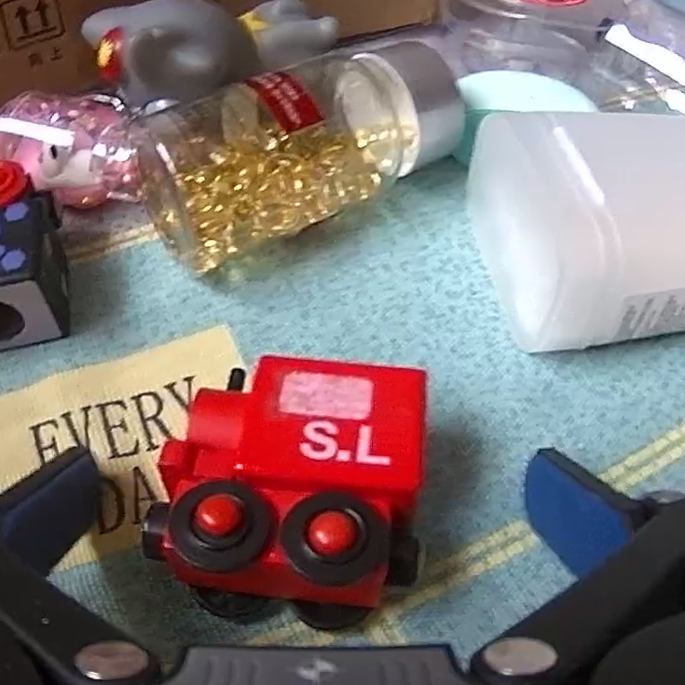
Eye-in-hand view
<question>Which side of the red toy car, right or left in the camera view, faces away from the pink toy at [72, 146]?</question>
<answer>right</answer>
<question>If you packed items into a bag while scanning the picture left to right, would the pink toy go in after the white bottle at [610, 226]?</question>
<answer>no</answer>
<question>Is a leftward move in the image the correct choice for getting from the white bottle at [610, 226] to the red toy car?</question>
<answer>yes</answer>
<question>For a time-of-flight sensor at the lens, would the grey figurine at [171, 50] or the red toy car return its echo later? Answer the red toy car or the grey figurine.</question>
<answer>the grey figurine</answer>
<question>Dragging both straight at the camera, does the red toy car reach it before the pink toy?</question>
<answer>yes</answer>
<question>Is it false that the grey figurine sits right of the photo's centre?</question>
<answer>yes</answer>
